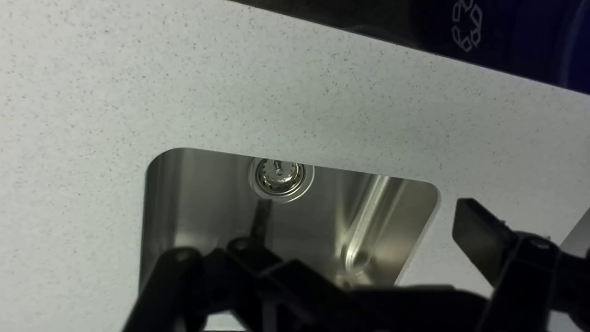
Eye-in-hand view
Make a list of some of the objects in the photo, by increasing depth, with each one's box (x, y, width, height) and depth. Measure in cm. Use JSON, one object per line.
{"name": "metal sink strainer", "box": [248, 158, 66, 44], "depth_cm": 60.5}
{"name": "stainless steel sink", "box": [140, 148, 298, 140], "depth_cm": 65.1}

